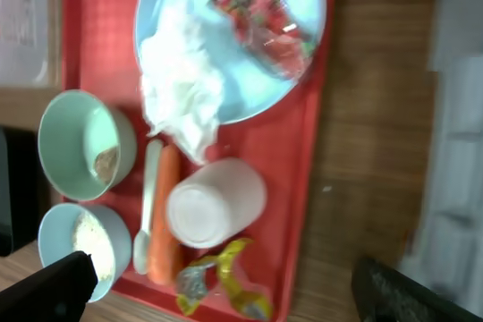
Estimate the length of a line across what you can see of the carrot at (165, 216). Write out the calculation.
Actual size: about 14.7 cm
Opposite edges: (165, 147), (165, 284)
Apparent size = 284 - 147 = 137 px
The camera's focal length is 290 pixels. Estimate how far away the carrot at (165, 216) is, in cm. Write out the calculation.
Distance = focal length * actual size / apparent size = 290 * 14.7 / 137 = 31.1 cm
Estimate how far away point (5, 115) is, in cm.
42.1
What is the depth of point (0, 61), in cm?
31.5
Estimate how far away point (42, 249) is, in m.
0.348
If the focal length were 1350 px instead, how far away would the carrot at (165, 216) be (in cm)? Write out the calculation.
Distance = focal length * actual size / apparent size = 1350 * 14.7 / 137 = 144.9 cm
